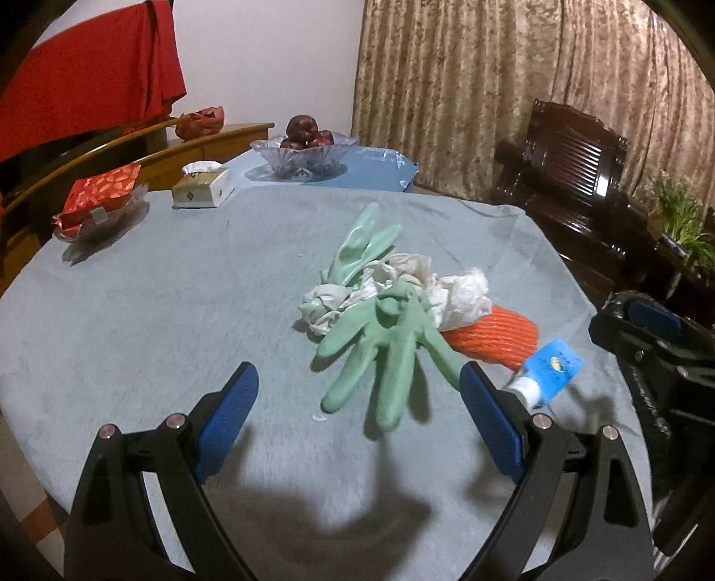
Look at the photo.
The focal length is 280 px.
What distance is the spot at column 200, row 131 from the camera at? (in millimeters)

Roughly 966 mm

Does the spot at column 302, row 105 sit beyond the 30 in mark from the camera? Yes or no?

Yes

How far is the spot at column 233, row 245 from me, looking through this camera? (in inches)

Roughly 14.1 in

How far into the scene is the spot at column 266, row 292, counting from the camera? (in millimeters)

Roughly 284 mm

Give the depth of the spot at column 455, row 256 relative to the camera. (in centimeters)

Roughly 35.3 cm

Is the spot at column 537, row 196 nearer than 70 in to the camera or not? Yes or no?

Yes

